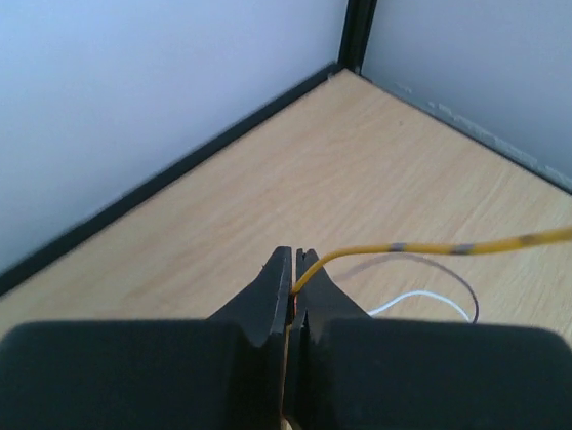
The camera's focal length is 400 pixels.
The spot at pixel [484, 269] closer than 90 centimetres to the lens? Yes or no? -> yes
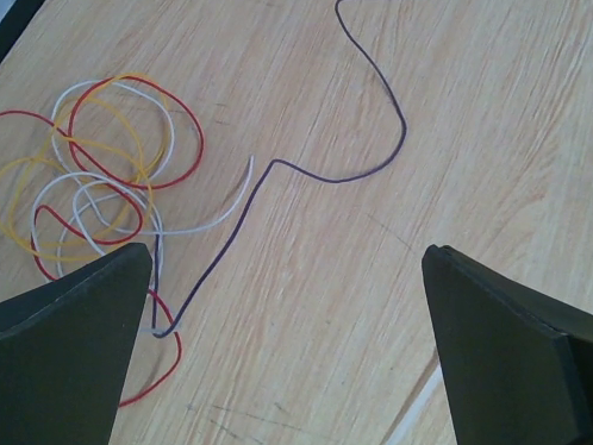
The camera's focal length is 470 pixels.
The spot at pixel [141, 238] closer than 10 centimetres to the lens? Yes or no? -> no
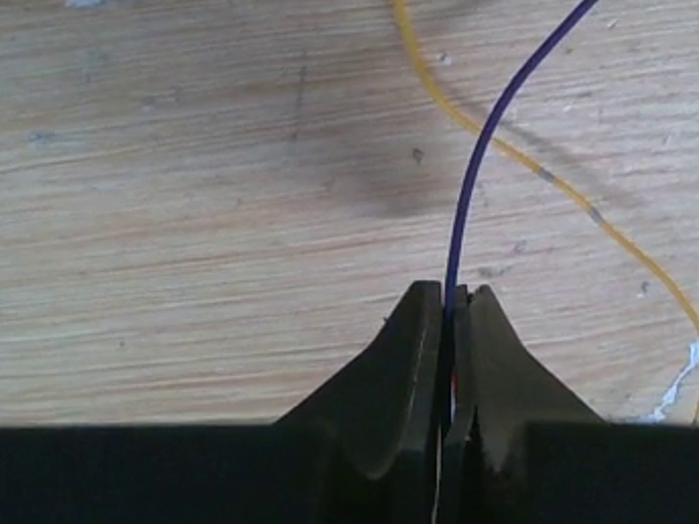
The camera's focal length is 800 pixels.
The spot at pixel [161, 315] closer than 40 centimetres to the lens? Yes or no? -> yes
